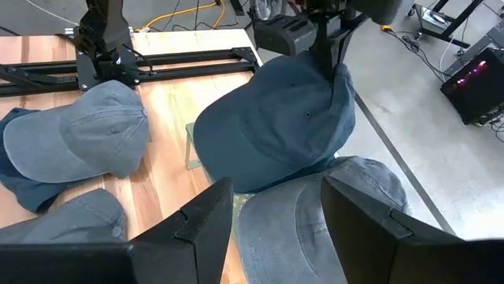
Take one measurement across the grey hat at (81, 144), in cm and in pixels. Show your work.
Physical size ≈ 14.3 cm
Edges: (65, 105), (94, 176)
Apparent size = √((94 − 65)² + (176 − 105)²) = 77 px
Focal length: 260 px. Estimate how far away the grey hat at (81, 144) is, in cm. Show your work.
Distance = focal length × physical size / apparent size = 260 × 14.3 / 77 = 48.3 cm
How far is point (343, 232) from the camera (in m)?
0.084
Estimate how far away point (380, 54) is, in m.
2.613
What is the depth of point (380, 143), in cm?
192.8
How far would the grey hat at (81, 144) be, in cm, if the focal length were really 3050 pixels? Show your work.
Distance = focal length × physical size / apparent size = 3050 × 14.3 / 77 = 566.4 cm
